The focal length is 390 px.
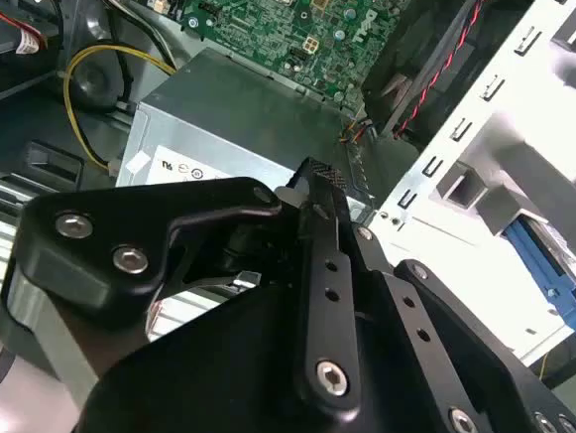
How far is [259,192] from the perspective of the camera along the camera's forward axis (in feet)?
0.385

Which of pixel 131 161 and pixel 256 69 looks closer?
pixel 131 161

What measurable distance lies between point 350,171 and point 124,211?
187mm

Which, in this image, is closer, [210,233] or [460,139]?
[210,233]

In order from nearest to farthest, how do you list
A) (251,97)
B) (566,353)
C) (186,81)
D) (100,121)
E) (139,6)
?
(186,81) → (251,97) → (139,6) → (100,121) → (566,353)

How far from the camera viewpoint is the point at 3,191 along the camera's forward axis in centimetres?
22.4

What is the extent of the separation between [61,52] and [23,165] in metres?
0.144

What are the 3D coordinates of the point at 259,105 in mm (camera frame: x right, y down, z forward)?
(-20, -78, 275)

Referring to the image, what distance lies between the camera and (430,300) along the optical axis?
11.0 centimetres

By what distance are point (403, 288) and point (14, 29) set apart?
0.999 ft

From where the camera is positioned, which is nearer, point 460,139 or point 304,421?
point 304,421

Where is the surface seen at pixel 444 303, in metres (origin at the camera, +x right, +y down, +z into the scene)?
(0.044, 0.024, 0.110)

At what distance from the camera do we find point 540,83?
0.328 m

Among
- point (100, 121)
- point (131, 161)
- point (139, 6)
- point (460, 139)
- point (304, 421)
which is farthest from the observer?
point (100, 121)

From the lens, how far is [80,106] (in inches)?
13.85

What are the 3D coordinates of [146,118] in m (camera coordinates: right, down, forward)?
(-0.075, -0.051, 0.205)

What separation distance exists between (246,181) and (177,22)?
248 millimetres

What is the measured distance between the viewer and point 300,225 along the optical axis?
0.378 ft

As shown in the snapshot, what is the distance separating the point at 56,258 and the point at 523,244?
1.214ft

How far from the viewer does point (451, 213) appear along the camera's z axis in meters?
0.411

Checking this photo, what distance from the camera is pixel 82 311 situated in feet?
0.230

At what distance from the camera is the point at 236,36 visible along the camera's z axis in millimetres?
313

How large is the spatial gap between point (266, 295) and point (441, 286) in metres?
0.059
